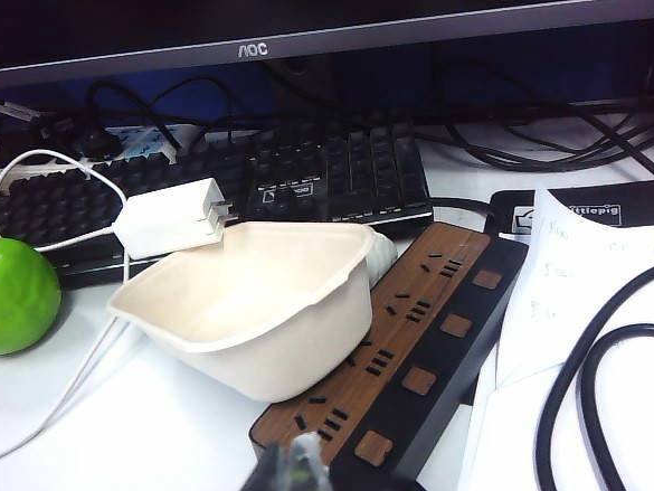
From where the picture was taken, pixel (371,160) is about 41.5 centimeters away.
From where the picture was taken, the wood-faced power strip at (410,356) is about 26.6 centimeters away.
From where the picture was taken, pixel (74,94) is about 58.0 centimeters away.
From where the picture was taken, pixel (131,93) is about 55.9 centimeters away.
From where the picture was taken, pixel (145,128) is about 58.1 centimeters away.
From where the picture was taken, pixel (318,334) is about 23.1 centimeters away.
